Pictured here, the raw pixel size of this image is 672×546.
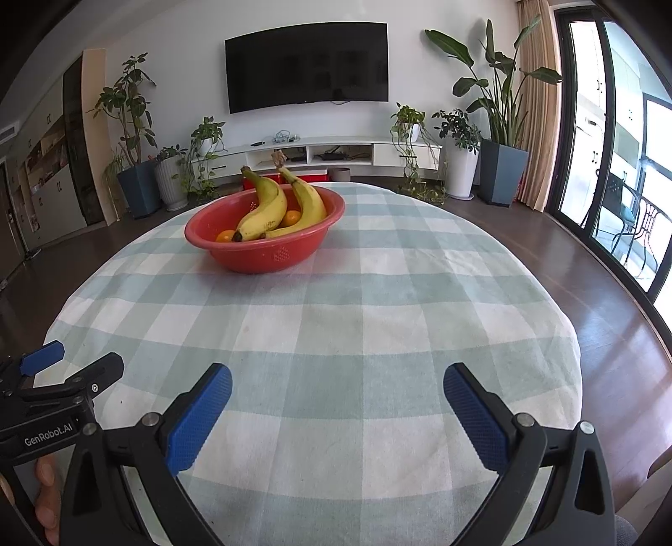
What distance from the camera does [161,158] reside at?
1614mm

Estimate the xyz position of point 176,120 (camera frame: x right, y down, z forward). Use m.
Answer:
(-1.480, -1.580, 1.638)

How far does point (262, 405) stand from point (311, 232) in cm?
15.5

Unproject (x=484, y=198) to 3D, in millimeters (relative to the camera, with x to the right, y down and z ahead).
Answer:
(1285, -816, 1869)

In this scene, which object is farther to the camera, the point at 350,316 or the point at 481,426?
the point at 350,316

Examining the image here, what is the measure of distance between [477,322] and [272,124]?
227.1 centimetres

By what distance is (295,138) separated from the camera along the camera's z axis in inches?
73.27

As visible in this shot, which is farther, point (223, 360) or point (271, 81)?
point (271, 81)

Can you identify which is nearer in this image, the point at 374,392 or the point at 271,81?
the point at 374,392

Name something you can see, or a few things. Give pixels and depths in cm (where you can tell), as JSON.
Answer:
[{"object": "wall-mounted television", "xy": [307, 67]}, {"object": "red bowl", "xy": [269, 252], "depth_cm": 23.9}]

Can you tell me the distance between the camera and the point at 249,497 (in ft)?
0.345

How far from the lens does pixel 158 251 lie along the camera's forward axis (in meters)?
0.334

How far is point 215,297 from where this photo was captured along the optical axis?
0.246 meters

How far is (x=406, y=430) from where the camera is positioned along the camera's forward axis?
0.456ft

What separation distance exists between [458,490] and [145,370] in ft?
0.820

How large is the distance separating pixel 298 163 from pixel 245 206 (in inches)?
69.55

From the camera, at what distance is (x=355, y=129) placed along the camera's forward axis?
1.867 meters

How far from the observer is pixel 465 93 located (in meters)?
1.157
